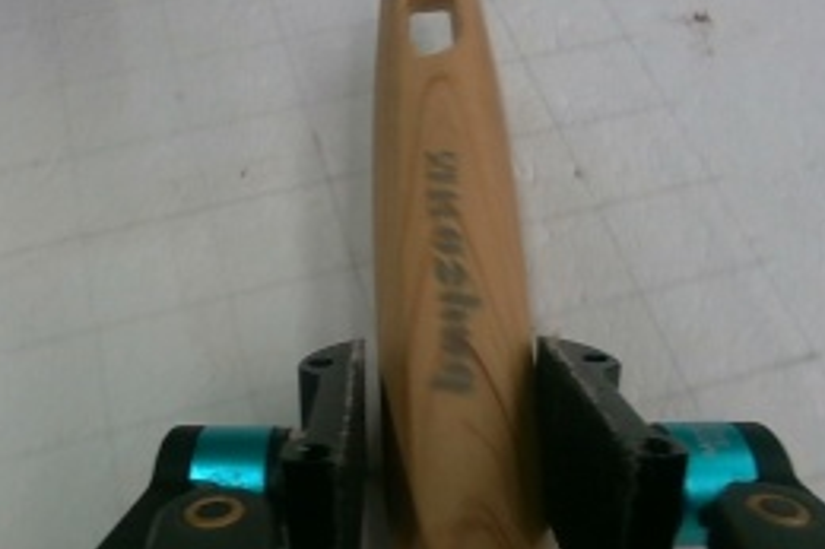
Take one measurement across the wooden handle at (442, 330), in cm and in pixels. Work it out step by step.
True size ≈ 1.9 cm
Endpoints: (383, 335), (528, 324)
Apparent size = sqrt((528 - 383)^2 + (335 - 324)^2) = 145 px
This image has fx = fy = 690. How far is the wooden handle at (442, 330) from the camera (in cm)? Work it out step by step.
Depth = focal length * true size / apparent size = 690 * 1.9 / 145 = 9.0 cm
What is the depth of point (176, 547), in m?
0.060
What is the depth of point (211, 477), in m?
0.073
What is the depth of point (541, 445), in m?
0.087
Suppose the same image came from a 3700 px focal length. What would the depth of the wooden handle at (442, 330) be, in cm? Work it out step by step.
Depth = focal length * true size / apparent size = 3700 * 1.9 / 145 = 48.5 cm
